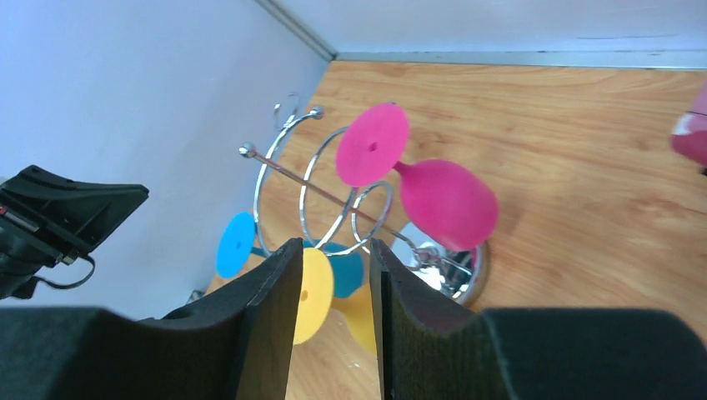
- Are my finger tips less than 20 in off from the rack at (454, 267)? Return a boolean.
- true
